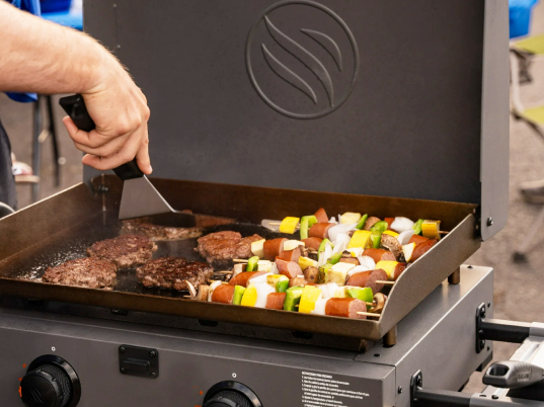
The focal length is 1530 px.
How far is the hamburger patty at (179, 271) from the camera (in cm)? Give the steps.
Edges: (137, 267), (211, 276)
Physical span: about 10.0 cm
Span in pixels = sqrt((211 - 137)^2 + (276 - 267)^2) = 75 px
Distance from the camera = focal length * physical span / span in pixels = 1530 * 10.0 / 75 = 204.0 cm
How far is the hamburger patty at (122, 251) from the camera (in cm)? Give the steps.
Edges: (88, 256), (149, 238)
Physical span: about 9.1 cm
Span in pixels = sqrt((149 - 88)^2 + (256 - 238)^2) = 64 px
Distance from the camera = focal length * physical span / span in pixels = 1530 * 9.1 / 64 = 217.5 cm
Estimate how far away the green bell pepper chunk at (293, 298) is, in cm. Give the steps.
Edges: (295, 286), (289, 311)
Physical span: about 3.2 cm
Span in pixels = sqrt((295 - 289)^2 + (311 - 286)^2) = 26 px
Distance from the camera = focal length * physical span / span in pixels = 1530 * 3.2 / 26 = 188.3 cm
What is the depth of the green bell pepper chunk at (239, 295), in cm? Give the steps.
Edges: (240, 285), (237, 305)
Physical span: about 2.5 cm
Span in pixels = sqrt((240 - 237)^2 + (305 - 285)^2) = 20 px
Distance from the camera = focal length * physical span / span in pixels = 1530 * 2.5 / 20 = 191.2 cm
